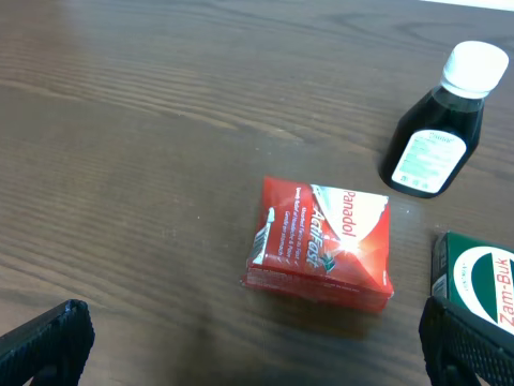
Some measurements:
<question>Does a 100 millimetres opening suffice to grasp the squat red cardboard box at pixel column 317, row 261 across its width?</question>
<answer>Yep</answer>
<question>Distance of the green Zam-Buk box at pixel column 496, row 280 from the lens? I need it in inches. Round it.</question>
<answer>8 inches</answer>
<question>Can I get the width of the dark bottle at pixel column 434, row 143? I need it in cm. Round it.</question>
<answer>5 centimetres</answer>
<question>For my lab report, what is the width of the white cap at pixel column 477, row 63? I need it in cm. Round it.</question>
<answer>3 centimetres</answer>
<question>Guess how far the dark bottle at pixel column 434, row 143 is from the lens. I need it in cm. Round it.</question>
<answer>23 centimetres</answer>
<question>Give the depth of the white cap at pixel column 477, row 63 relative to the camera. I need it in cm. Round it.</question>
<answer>20 centimetres</answer>
